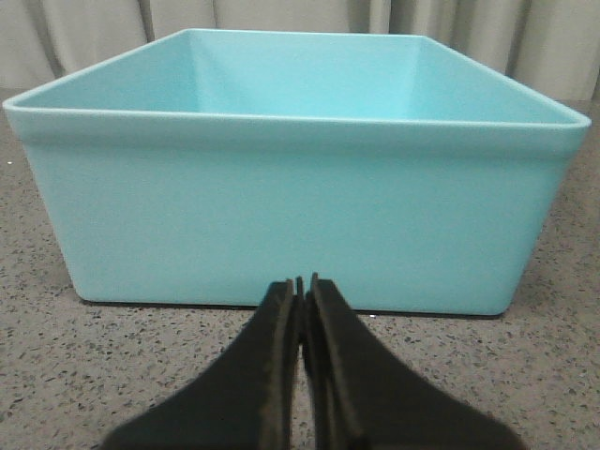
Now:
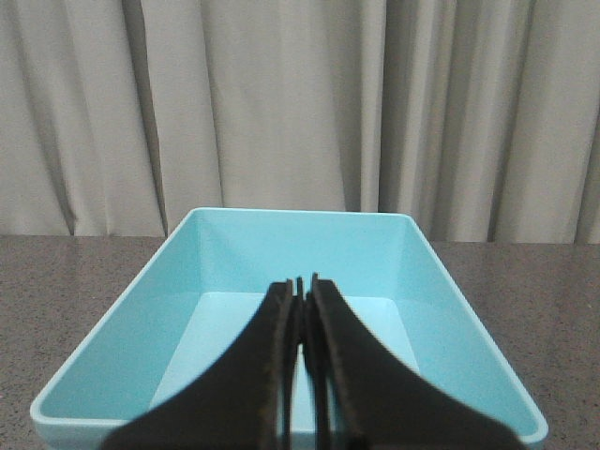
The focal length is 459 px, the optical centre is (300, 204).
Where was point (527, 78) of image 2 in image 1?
out of view
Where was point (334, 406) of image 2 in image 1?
on the gripper
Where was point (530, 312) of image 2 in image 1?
hidden
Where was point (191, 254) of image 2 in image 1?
[186, 75]
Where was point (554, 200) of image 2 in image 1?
[576, 47]
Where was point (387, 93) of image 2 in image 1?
out of view
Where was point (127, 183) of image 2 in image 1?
[115, 26]
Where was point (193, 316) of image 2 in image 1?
hidden
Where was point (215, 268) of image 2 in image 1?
[212, 100]
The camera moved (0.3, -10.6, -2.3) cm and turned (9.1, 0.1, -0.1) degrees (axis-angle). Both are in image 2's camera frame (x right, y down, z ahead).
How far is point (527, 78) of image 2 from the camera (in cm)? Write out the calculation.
In image 1: out of view, so can't triangulate
Depth ≈ 65.7 cm
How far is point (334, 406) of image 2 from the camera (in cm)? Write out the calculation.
In image 1: it moves with the camera, so can't triangulate
Depth ≈ 7.4 cm
